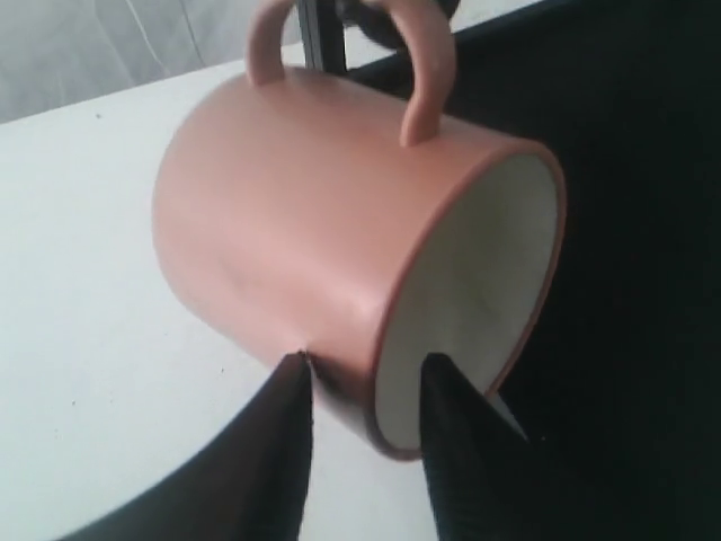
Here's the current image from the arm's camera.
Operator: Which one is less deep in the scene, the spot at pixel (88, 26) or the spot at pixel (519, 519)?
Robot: The spot at pixel (519, 519).
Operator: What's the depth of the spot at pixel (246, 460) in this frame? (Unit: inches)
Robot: Roughly 3.0 inches.
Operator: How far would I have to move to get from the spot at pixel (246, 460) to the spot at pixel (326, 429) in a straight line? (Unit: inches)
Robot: Roughly 11.2 inches.
